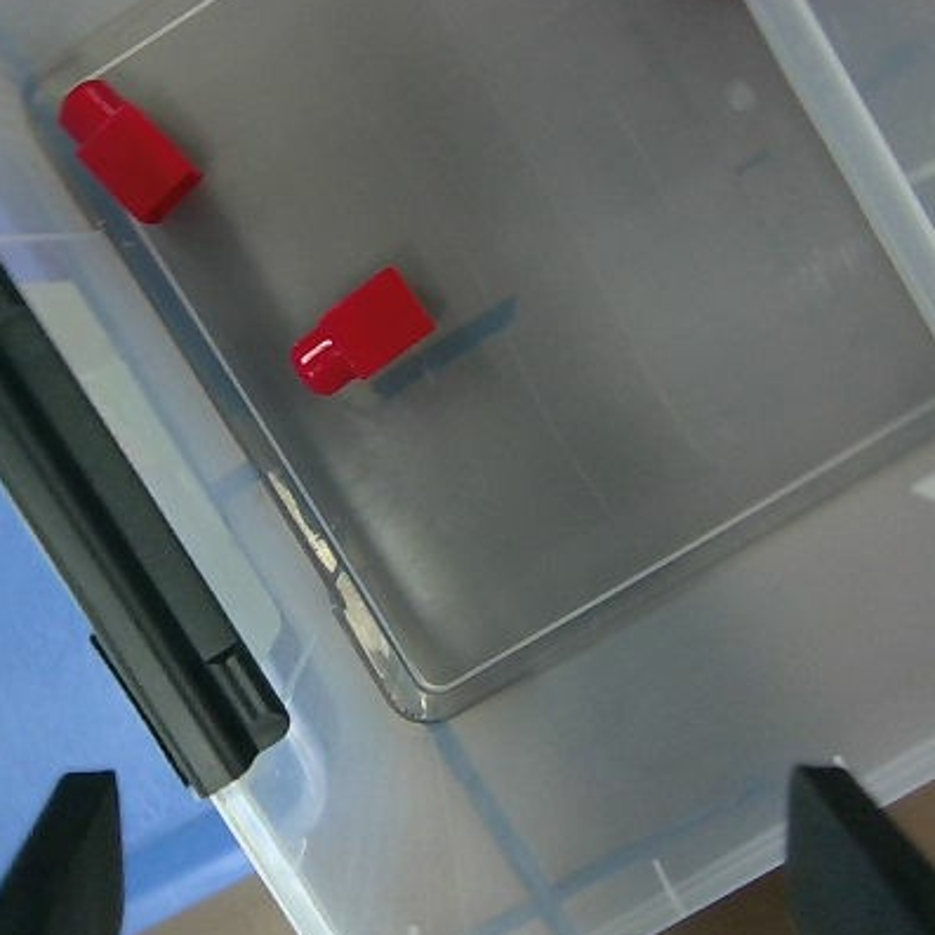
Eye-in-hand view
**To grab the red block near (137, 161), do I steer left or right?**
Left!

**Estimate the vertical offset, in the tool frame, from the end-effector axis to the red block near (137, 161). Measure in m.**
Just 0.119 meters up.

